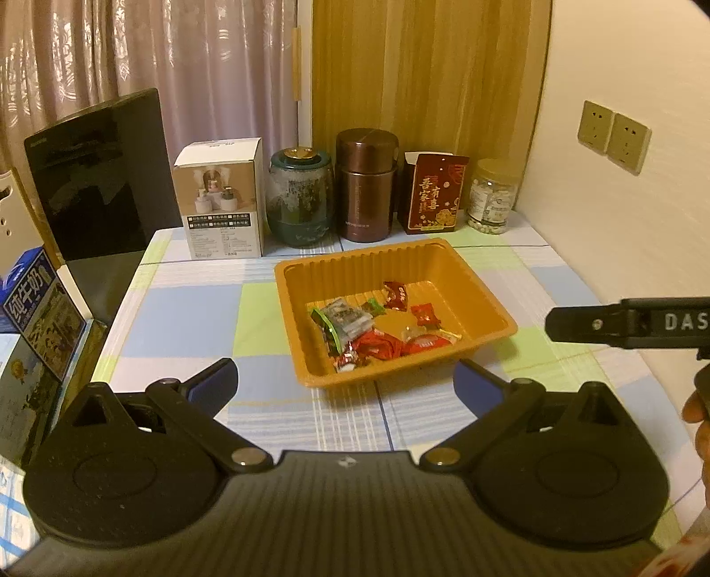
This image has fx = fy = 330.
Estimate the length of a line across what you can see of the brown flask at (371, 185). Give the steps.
Actual size ≈ 10.4 cm
Endpoints: (336, 184), (393, 186)
Size in pixels = √((393 − 336)² + (186 − 184)²) = 57 px
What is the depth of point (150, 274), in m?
0.530
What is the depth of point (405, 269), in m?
0.523
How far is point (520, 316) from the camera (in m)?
0.484
